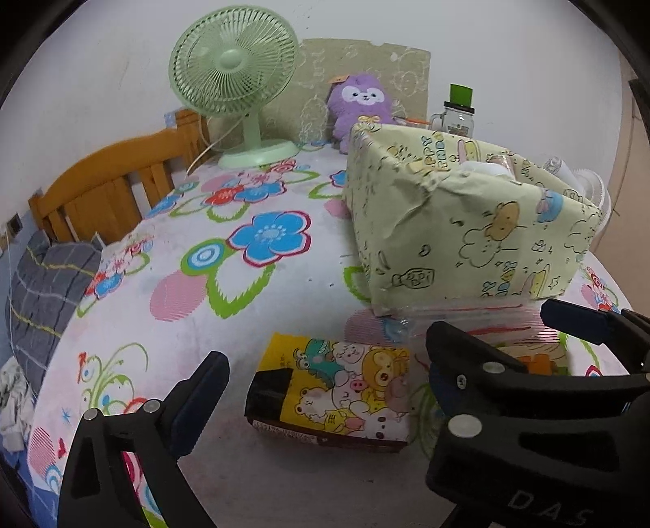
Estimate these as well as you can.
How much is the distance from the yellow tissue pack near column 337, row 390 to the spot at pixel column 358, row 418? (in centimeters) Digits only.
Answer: 1.6
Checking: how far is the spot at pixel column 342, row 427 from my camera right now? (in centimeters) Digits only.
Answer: 9.0
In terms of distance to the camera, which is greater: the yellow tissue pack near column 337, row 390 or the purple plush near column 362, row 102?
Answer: purple plush
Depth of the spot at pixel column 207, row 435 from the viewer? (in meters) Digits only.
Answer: 0.103
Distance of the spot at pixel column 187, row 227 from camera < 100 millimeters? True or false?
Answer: False.
